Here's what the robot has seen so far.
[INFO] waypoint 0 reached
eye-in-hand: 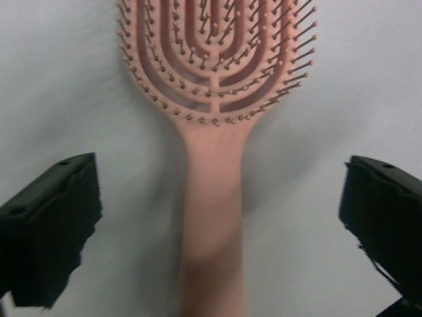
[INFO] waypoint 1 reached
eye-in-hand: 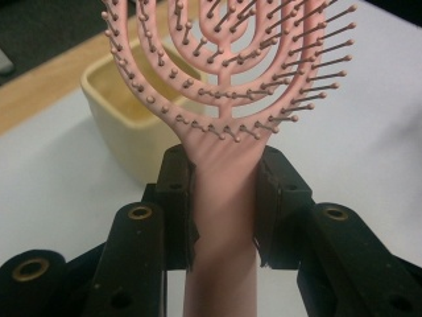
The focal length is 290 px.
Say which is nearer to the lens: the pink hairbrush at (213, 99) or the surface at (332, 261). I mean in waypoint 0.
pink hairbrush at (213, 99)
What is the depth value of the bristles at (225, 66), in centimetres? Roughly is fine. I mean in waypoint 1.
8
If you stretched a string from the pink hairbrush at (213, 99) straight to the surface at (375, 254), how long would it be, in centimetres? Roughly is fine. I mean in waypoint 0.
7
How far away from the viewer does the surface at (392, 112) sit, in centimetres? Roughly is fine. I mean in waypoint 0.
14
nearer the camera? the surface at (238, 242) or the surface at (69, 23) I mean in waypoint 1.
surface at (238, 242)
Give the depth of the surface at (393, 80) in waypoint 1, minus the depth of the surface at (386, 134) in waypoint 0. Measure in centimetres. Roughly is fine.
26
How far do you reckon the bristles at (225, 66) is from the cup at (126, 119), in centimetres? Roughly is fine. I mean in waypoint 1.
14
